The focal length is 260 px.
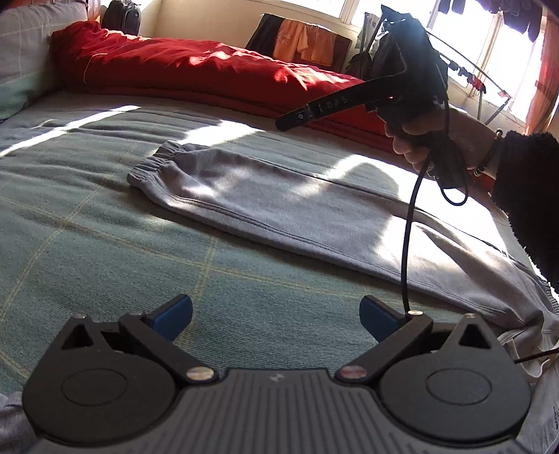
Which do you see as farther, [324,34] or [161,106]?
[324,34]

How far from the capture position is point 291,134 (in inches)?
21.43

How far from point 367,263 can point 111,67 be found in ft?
2.50

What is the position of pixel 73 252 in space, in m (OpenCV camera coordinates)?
(-0.183, 0.015, 0.182)

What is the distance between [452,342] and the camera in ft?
0.21

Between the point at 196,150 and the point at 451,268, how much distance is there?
418 mm

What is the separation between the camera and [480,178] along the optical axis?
0.77m

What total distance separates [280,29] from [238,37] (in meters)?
0.66

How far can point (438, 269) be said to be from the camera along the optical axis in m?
0.31

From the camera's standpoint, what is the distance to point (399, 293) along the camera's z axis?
0.26m

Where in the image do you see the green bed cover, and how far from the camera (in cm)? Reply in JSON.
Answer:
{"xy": [105, 244], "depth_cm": 20.1}

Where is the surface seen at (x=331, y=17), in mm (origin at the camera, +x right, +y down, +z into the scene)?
(473, -1864, 1602)

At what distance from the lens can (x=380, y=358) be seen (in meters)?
0.07

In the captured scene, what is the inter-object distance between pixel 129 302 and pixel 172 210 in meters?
0.12

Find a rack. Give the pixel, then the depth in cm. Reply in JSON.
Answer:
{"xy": [300, 44], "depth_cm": 128.7}

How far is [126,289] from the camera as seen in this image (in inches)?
7.04

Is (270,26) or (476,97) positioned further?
(476,97)

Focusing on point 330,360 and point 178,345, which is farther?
point 330,360

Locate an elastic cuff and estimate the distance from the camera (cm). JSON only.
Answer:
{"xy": [154, 164], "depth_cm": 29.3}

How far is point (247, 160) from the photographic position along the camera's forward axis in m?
0.37
